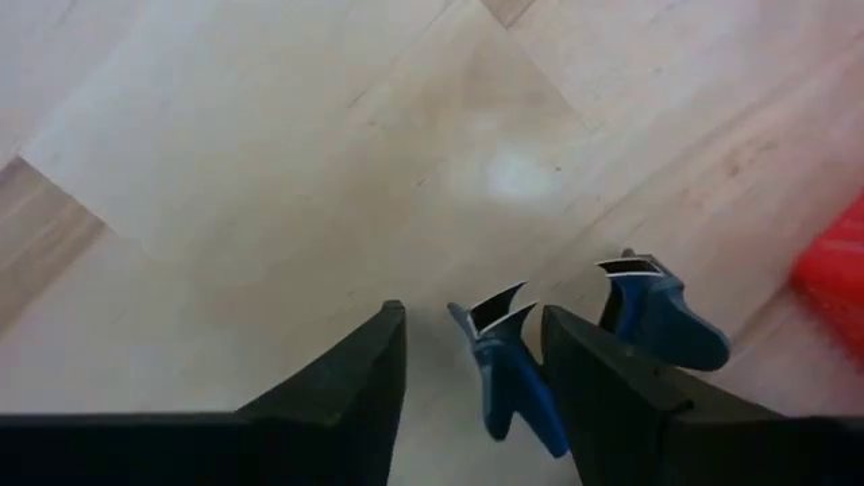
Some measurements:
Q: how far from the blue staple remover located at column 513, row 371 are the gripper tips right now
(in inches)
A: 0.6 in
